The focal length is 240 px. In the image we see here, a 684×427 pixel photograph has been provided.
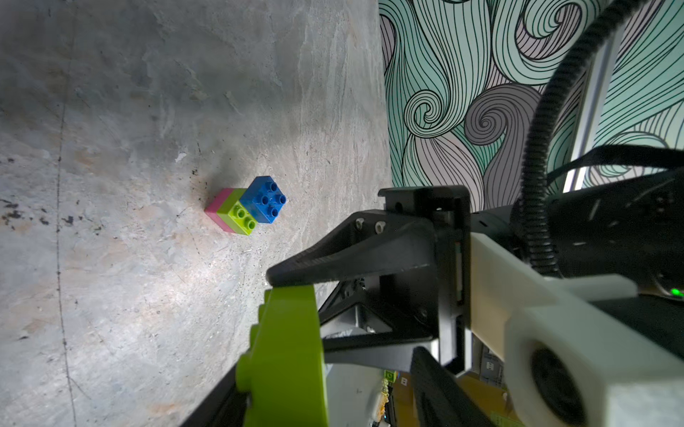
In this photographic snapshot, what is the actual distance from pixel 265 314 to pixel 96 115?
0.627 feet

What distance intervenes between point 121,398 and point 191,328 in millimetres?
63

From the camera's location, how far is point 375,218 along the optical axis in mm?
154

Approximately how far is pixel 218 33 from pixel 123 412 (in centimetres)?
32.6

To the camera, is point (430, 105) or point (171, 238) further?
point (430, 105)

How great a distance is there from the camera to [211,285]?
0.25 m

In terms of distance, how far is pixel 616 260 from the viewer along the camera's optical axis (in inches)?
4.69

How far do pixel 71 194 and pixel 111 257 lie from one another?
0.05 metres

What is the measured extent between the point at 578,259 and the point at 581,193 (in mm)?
40

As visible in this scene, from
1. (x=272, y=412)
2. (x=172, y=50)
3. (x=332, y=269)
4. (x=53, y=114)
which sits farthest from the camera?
(x=172, y=50)

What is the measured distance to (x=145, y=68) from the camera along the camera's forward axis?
0.19 metres

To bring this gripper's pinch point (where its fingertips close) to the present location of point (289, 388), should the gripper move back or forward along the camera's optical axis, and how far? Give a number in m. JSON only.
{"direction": "back", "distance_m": 0.027}

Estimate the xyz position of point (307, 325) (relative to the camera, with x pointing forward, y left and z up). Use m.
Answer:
(0.085, 0.011, -0.036)

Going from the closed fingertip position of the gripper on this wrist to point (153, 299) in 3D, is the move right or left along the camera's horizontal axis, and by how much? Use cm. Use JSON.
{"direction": "left", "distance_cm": 15.8}

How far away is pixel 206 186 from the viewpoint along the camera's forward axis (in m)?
0.24

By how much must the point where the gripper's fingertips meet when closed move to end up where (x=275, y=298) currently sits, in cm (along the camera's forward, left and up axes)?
(0.7, 2.7, 1.8)

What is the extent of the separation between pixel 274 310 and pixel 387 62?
703 mm

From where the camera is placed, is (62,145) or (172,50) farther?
(172,50)

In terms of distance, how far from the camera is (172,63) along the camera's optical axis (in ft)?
0.67

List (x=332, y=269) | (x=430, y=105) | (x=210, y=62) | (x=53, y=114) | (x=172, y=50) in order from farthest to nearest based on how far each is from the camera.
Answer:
1. (x=430, y=105)
2. (x=210, y=62)
3. (x=172, y=50)
4. (x=53, y=114)
5. (x=332, y=269)

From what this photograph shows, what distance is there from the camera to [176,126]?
211mm

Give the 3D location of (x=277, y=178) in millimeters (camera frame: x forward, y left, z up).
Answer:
(315, 79, 48)

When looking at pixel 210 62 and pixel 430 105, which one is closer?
pixel 210 62

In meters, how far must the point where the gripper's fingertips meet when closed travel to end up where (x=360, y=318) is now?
0.07

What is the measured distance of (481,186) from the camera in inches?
26.46

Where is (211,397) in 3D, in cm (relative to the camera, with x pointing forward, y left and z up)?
(6.7, 3.5, -4.7)

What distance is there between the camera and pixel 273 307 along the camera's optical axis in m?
0.10
